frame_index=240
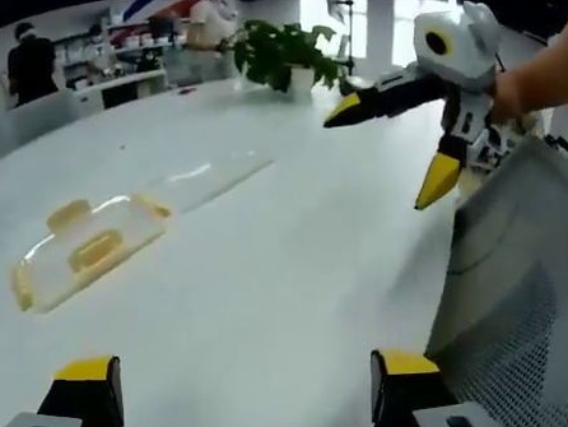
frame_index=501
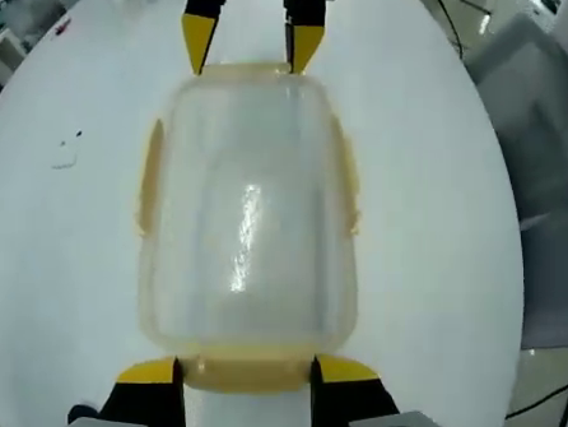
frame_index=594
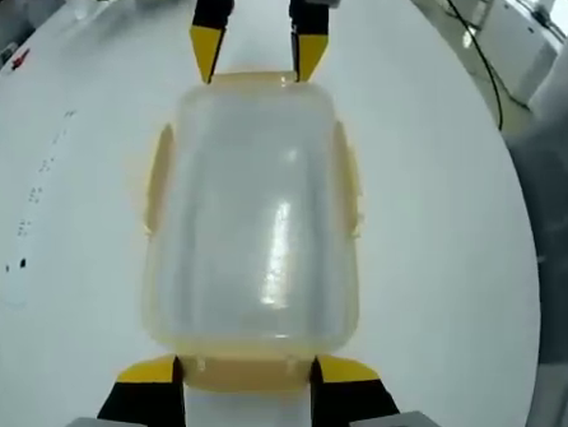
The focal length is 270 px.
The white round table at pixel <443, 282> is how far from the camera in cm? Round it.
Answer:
20cm
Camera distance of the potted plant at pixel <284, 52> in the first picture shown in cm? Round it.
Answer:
71cm
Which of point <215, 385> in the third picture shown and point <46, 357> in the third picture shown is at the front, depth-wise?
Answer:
Point <215, 385> in the third picture shown
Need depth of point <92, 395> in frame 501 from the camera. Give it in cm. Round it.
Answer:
18cm
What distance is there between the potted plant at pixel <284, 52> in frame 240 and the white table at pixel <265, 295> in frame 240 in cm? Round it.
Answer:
74cm
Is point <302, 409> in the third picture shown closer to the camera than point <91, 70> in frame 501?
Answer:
Yep
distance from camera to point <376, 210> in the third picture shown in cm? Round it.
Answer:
22cm
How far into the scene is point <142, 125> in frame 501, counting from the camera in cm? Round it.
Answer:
29cm
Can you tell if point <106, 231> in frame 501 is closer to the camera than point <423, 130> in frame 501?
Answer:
Yep
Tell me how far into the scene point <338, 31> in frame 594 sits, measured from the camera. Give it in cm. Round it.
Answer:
34cm
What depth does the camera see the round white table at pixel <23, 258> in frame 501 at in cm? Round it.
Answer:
23cm
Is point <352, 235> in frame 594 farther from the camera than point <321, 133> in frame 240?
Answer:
Nope
